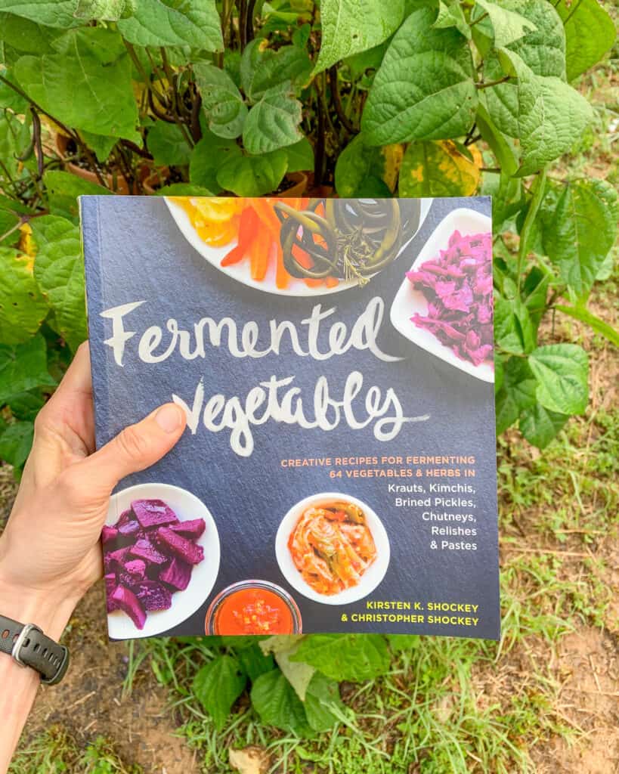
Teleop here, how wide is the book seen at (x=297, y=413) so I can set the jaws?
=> 20.7 cm
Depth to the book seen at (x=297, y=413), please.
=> 53.9 cm
